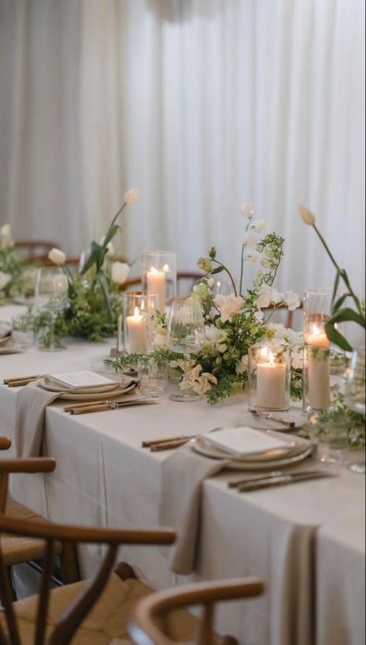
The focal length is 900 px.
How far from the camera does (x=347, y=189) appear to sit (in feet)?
15.6

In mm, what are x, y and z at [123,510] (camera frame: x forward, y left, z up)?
(2021, 133, -423)

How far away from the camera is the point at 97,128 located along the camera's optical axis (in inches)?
251

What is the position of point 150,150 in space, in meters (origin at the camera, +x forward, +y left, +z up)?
(6.02, 0.21, 1.15)

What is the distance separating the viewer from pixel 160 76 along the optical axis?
588 cm

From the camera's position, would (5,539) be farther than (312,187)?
No

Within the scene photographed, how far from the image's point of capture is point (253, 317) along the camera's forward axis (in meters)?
2.42

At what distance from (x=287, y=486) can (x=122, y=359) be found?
100 centimetres

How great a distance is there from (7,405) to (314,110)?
2970 mm

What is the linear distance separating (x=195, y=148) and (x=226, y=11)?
842mm

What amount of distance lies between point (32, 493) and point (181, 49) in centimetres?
397

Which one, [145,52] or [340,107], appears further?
[145,52]

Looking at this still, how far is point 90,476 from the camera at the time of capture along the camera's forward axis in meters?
2.13

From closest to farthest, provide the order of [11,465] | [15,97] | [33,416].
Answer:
[11,465] → [33,416] → [15,97]

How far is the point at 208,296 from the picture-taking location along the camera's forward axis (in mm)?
2475

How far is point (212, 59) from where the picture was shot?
5.49 m

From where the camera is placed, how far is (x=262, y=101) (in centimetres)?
515

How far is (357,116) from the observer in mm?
4625

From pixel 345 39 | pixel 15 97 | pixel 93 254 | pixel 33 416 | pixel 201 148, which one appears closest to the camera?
pixel 33 416

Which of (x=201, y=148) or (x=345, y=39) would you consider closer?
(x=345, y=39)

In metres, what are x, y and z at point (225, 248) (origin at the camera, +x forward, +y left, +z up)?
(5.54, -0.26, 0.45)

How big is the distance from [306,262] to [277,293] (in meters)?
2.69

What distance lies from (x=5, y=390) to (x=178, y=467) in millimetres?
906
